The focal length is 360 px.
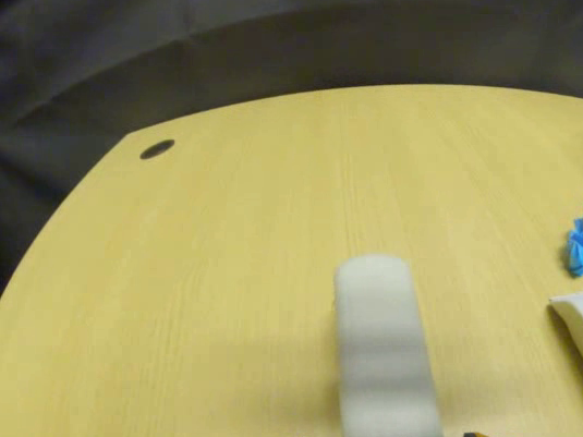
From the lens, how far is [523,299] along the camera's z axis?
0.550 ft

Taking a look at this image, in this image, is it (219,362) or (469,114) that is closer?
(219,362)

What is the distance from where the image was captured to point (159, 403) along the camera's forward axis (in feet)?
0.54

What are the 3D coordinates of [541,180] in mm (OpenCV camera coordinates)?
(222, -53, 261)

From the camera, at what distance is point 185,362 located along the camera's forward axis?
0.604 feet

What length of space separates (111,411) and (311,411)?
130mm

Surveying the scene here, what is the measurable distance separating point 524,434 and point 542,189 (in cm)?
23.9

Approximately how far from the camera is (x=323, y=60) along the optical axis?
51.9cm

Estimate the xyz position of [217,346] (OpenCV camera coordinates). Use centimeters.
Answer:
(-4.7, 8.1, 18.9)

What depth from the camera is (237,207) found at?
0.981 ft

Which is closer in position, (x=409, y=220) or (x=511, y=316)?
(x=511, y=316)

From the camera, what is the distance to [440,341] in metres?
0.16

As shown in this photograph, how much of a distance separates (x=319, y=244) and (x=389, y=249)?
0.05 meters

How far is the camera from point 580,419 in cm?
9.9

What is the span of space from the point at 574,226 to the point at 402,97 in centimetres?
33.8

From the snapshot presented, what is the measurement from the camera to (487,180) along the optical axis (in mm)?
270

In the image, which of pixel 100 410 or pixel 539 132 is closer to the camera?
pixel 100 410
